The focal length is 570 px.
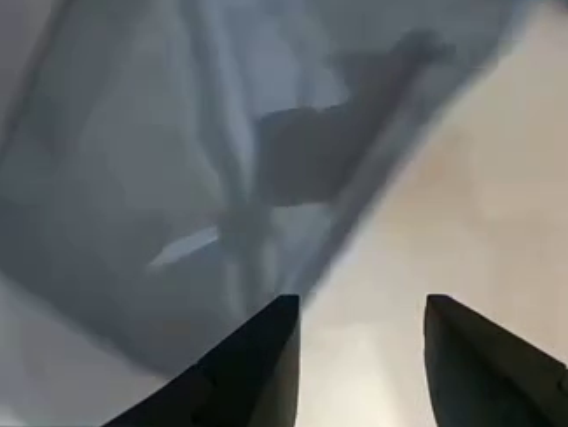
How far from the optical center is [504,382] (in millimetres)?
69

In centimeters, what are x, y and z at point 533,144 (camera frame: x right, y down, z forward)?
(8.4, -2.3, 18.6)

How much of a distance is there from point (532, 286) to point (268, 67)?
0.121 metres

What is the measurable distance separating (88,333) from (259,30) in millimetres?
138

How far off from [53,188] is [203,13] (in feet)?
0.291

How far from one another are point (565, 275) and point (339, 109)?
9.8cm

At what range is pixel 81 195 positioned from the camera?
0.220 m

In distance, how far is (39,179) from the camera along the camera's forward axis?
0.728ft

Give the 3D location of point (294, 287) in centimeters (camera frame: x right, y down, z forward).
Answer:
(0.4, 2.8, 21.3)

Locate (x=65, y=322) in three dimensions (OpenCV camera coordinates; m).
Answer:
(-0.089, 0.045, 0.234)

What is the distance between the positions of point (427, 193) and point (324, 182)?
36 mm

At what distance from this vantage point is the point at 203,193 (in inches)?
8.30

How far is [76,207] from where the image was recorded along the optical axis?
22.2 cm

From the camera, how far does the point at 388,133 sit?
194 millimetres

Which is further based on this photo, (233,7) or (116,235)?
(116,235)

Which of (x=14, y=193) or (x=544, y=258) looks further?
(x=14, y=193)

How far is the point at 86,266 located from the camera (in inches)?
8.92

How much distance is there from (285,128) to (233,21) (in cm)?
4.0

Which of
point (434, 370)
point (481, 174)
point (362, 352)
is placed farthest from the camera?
point (362, 352)

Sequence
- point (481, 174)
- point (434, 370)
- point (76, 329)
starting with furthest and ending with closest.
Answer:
point (76, 329) > point (481, 174) > point (434, 370)

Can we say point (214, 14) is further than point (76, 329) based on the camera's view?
No

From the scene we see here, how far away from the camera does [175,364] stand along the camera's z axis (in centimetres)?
22.9

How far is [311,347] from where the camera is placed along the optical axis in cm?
21.7
